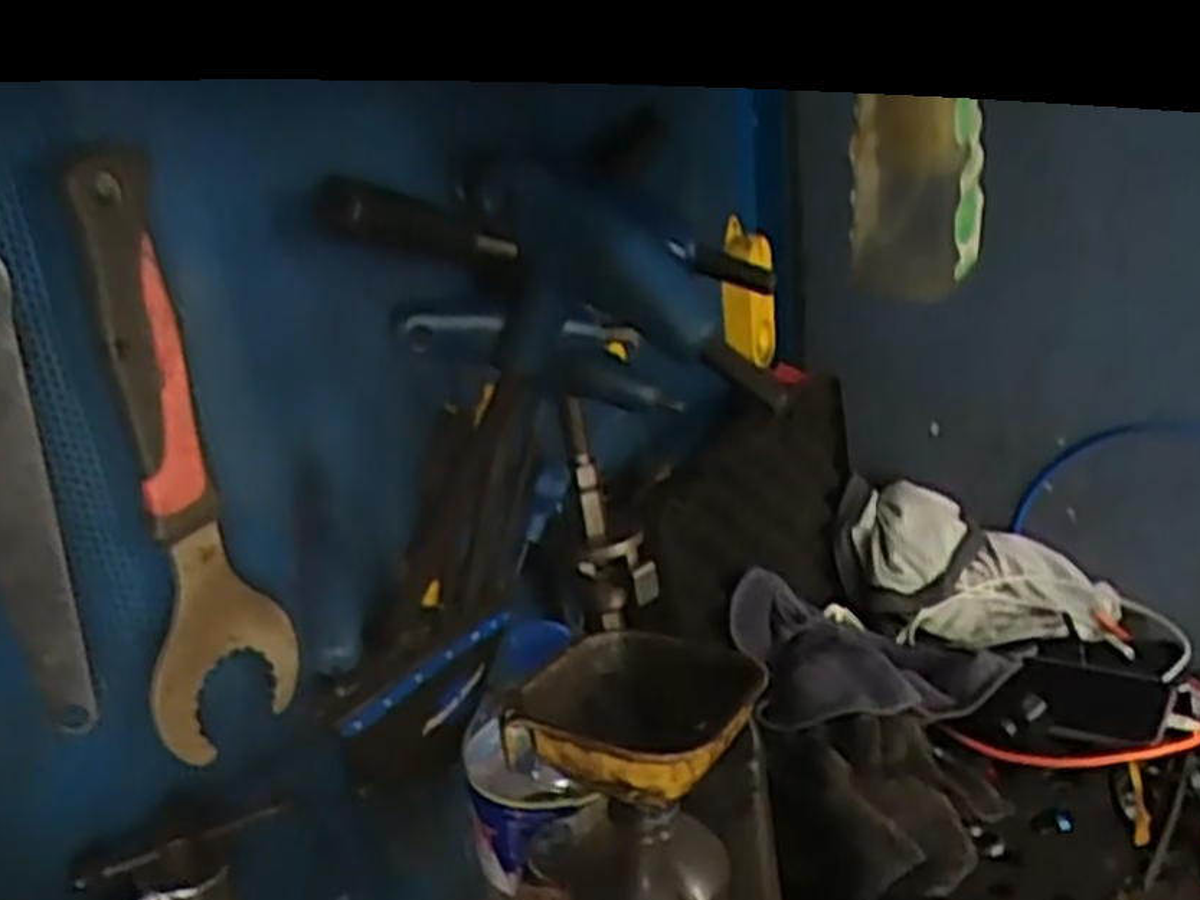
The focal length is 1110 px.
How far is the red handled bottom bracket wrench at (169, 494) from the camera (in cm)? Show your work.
Edge pixels: (111, 144), (216, 759)
Physical size parallel to the image plane ≈ 25.4 cm
Size in pixels = sqrt((216 - 111)^2 + (759 - 144)^2) = 624 px
Distance = focal length * physical size / size in pixels = 1110 * 25.4 / 624 = 45.2 cm
